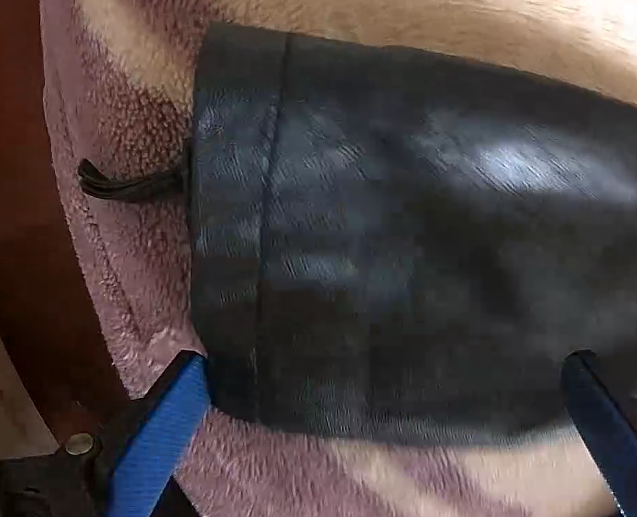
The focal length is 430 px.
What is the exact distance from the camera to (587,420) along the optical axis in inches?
3.36

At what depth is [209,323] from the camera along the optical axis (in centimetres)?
12.2

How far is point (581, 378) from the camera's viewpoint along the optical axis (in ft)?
0.295

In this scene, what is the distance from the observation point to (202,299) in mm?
122

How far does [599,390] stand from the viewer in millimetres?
80

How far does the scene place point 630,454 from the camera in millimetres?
63

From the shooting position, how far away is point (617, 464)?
0.068 meters

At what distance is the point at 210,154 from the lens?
0.114m

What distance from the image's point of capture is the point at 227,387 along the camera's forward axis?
126 millimetres
